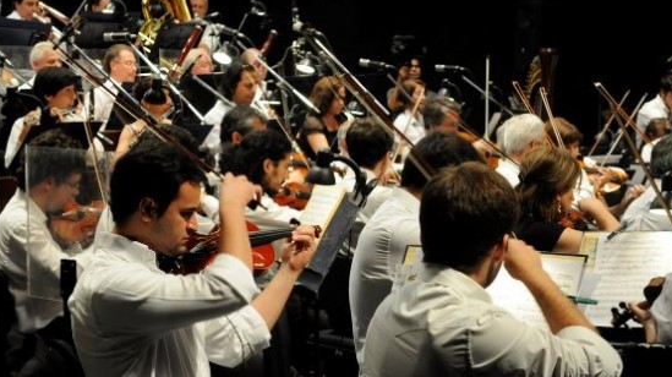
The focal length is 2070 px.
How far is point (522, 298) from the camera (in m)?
5.79
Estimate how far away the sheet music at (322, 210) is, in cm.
819.9
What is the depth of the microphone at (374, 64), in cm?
1472.5
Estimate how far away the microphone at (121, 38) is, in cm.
1333.3
